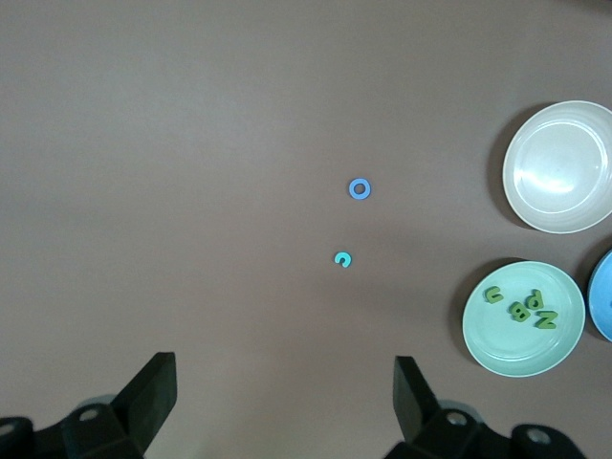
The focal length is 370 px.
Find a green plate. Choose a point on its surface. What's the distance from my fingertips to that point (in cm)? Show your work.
Where the fingertips would meet: pixel (285, 373), depth ≈ 16.4 cm
Green plate: pixel (523, 327), depth ≈ 61.6 cm
Forward = object depth - fingertip depth = 61.6 - 16.4 = 45.2 cm
Right of the fingertips ≈ 37.0 cm
Down from the fingertips ≈ 9.5 cm
Total distance = sqrt(forward^2 + right^2 + down^2) = sqrt(45.2^2 + 37.0^2 + 9.5^2) = 59.2 cm
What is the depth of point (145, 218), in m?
0.589
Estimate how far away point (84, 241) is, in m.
0.594
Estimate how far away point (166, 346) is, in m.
0.625
